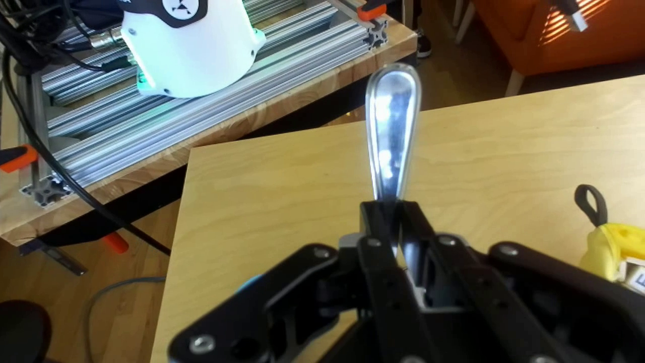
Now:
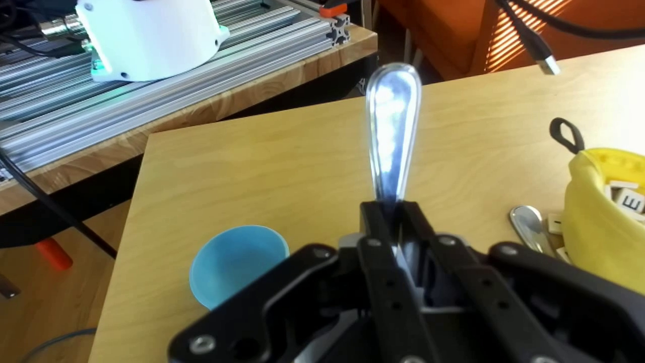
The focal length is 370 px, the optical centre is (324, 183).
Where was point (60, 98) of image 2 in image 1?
[111, 112]
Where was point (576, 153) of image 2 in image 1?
[596, 226]
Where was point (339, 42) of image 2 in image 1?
[376, 46]
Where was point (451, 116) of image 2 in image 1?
[482, 147]
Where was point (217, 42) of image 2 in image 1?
[254, 52]
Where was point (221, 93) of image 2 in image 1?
[257, 105]
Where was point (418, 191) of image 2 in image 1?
hidden
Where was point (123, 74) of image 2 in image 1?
[165, 90]
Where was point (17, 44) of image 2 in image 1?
[70, 58]
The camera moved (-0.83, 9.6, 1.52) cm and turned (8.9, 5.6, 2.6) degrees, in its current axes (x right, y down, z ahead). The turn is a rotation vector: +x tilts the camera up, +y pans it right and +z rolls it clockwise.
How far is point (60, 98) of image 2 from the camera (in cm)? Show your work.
In image 1: (111, 112)
Lens distortion: small
With the camera's turn undone = (111, 112) rotated by (-8.9, -5.6, -2.6) degrees = (62, 179)
Disparity in y = 179 − 98 = 81 px
Pixels from centre = 179 − 183 = -4 px
Depth = (focal length × move down − pixels from centre × move ahead) ÷ disparity = (370 × 9.6 − (-4) × 1.52) ÷ 81 = (3552 − (-6.08)) ÷ 81 = 3558.08 ÷ 81 = 43.9 cm
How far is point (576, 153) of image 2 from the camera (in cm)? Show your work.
In image 1: (596, 226)
Lens distortion: small
With the camera's turn undone = (596, 226) rotated by (-8.9, -5.6, -2.6) degrees = (553, 270)
Disparity in y = 270 − 153 = 117 px
Pixels from centre = 270 − 183 = 87 px
Depth = (focal length × move down − pixels from centre × move ahead) ÷ disparity = (370 × 9.6 − 87 × 1.52) ÷ 117 = (3552 − 132.24) ÷ 117 = 3419.76 ÷ 117 = 29.2 cm
